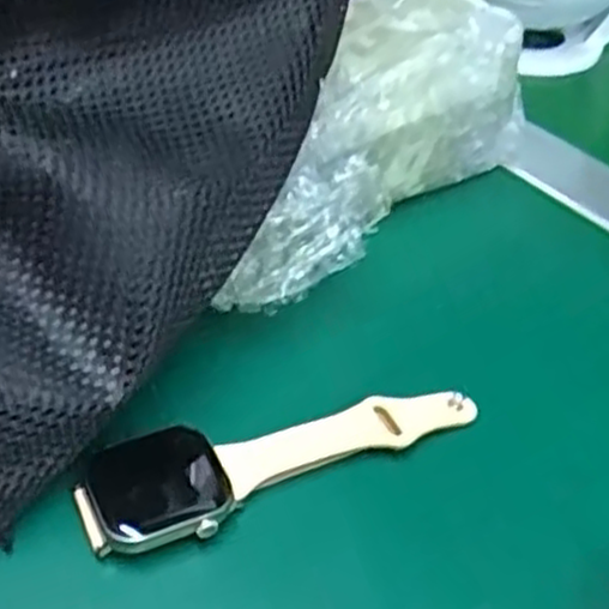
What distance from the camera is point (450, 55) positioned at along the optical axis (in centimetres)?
36.4

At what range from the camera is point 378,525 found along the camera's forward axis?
0.949 ft

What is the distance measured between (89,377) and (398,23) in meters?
0.226

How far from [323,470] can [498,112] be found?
0.191 metres

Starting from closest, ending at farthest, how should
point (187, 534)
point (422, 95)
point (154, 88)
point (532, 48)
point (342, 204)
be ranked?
point (187, 534) < point (154, 88) < point (342, 204) < point (422, 95) < point (532, 48)

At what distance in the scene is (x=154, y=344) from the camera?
10.23 inches

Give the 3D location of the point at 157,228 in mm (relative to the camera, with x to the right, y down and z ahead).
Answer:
(-44, -23, 266)

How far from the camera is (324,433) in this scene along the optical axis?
11.57 inches

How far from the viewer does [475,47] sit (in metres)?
0.368

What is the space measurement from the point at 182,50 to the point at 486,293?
0.534ft

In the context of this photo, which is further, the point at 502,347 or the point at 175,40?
the point at 502,347

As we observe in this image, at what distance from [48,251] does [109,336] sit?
0.098 ft

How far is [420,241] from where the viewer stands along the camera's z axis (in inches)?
14.93

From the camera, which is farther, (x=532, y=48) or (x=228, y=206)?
(x=532, y=48)

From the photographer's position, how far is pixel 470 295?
1.232 ft

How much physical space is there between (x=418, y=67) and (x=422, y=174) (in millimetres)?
47

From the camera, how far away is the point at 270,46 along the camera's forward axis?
0.307 meters

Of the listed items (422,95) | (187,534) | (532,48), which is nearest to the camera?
(187,534)

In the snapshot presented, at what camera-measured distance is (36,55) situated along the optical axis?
0.268 metres

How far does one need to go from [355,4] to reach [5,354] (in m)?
0.249

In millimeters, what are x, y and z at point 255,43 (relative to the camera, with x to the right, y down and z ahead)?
(-17, -89, 304)

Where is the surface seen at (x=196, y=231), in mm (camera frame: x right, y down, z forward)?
(-34, -22, 277)

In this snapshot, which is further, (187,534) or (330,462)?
(330,462)
